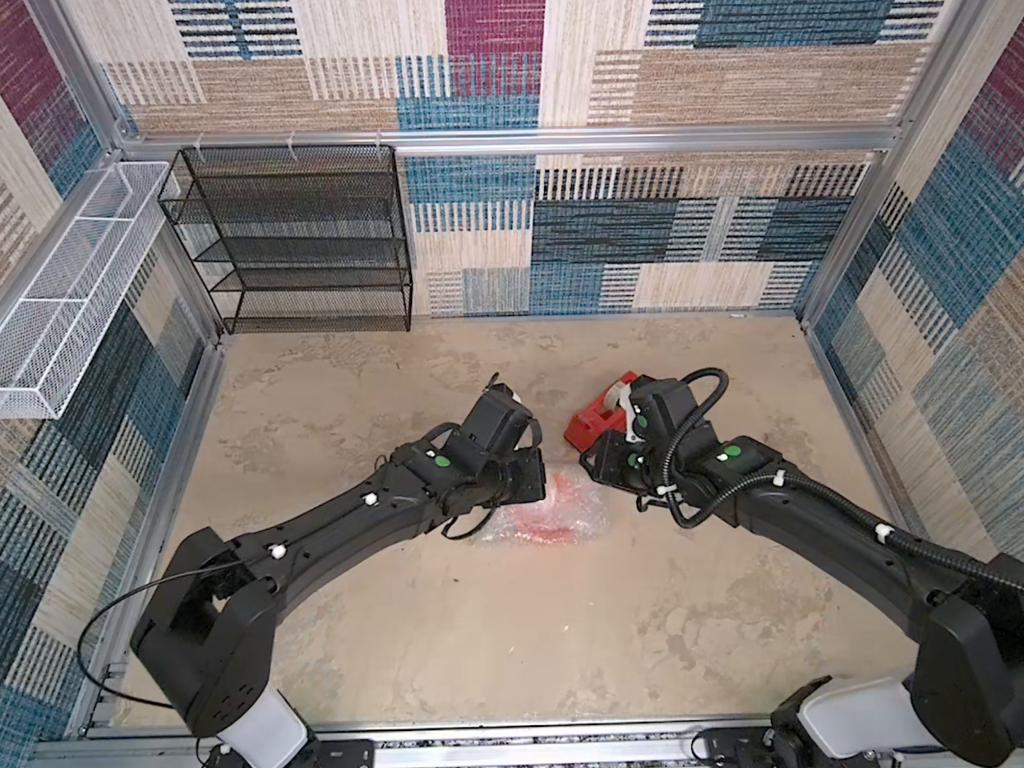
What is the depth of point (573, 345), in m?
1.189
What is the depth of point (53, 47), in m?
0.820
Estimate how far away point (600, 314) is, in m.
1.270
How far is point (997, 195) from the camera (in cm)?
80.0
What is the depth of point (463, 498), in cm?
61.2
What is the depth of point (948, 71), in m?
0.865
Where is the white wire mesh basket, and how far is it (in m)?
(38, 358), 0.721 m
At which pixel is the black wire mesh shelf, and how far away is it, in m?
(291, 239), 1.118 m
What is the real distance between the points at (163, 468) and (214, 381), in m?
0.180
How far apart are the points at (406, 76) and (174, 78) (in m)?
0.328
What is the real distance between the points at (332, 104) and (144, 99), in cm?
27.2
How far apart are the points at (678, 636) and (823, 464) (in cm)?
40.2
